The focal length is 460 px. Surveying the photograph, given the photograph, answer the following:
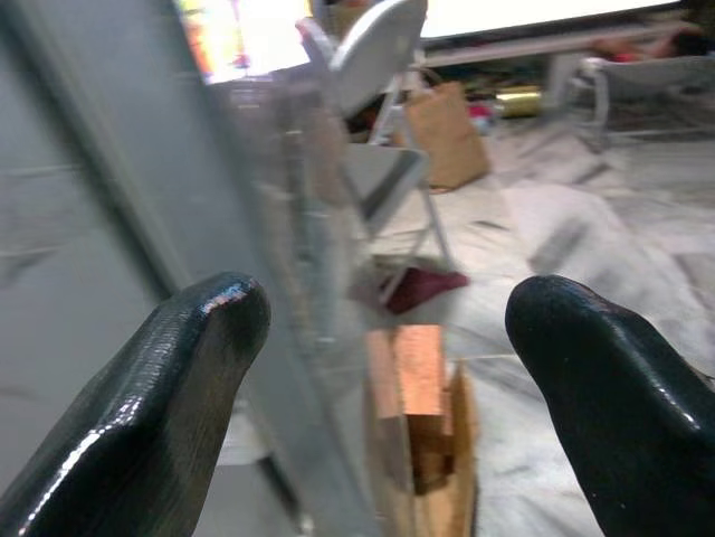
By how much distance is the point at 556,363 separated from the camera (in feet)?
0.28

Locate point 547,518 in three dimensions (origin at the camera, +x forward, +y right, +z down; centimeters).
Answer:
(79.0, 32.5, 43.0)

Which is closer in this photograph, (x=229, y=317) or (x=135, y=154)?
(x=229, y=317)

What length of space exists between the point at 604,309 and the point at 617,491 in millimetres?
28

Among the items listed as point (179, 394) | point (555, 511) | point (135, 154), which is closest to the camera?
point (179, 394)

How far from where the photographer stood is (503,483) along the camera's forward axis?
2.760 feet

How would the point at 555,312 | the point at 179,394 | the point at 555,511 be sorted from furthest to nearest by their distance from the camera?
the point at 555,511 → the point at 555,312 → the point at 179,394

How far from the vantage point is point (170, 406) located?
0.06m

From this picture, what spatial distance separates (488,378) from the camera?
100.4 centimetres

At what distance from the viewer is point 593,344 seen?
0.07 metres

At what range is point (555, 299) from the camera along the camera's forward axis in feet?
0.28

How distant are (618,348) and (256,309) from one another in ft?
0.22

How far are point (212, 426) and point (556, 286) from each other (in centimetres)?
6.7

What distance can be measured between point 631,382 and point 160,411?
66 mm

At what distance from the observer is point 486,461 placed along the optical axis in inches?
34.41

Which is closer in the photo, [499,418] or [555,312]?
[555,312]

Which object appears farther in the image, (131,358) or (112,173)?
(112,173)

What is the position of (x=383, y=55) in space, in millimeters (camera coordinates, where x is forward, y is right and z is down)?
(860, 45, -403)

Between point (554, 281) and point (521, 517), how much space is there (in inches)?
33.92

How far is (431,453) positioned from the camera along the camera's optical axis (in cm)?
82.2

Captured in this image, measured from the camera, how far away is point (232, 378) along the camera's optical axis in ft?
0.29

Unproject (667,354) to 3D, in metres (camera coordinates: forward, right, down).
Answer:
(0.065, 0.044, 0.012)
